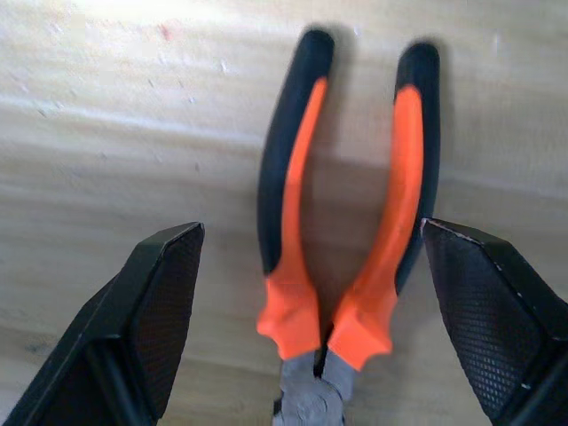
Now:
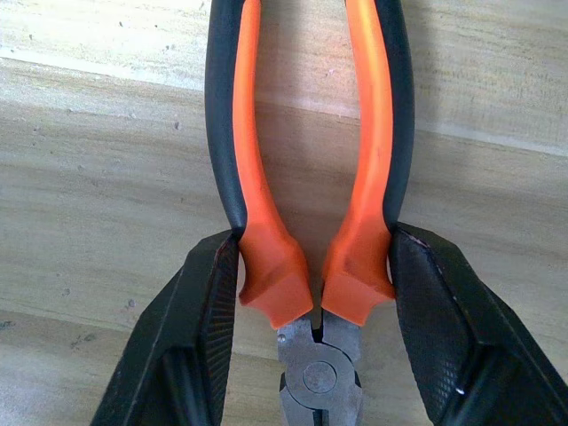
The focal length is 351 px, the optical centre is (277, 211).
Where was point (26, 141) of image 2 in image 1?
[66, 181]
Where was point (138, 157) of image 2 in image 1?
[164, 194]
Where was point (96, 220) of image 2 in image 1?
[125, 249]
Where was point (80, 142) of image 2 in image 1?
[113, 182]
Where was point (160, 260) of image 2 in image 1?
hidden
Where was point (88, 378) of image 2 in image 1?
hidden
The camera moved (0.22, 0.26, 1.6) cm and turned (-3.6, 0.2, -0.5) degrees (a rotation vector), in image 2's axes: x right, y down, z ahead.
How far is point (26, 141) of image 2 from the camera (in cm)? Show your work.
Same point in image 1: (66, 181)
Lens distortion: small
With the camera's turn undone = (66, 181) rotated by (3.6, -0.2, 0.5) degrees = (63, 157)
Shift in x = 63 - 26 = 37 px
Pixels from centre = 63 - 277 = -214 px
Depth = (focal length * move right - pixels from centre * move ahead) / shift = (351 * 0.22 - (-214) * 1.6) / 37 = (77.22 - (-342.4)) / 37 = 419.62 / 37 = 11.3 cm
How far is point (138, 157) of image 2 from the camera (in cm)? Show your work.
Same point in image 1: (164, 194)
Lens distortion: small
With the camera's turn undone = (164, 194) rotated by (3.6, -0.2, 0.5) degrees = (162, 171)
Shift in x = 162 - 138 = 24 px
Pixels from centre = 162 - 277 = -115 px
Depth = (focal length * move right - pixels from centre * move ahead) / shift = (351 * 0.22 - (-115) * 1.6) / 24 = (77.22 - (-184)) / 24 = 261.22 / 24 = 10.9 cm
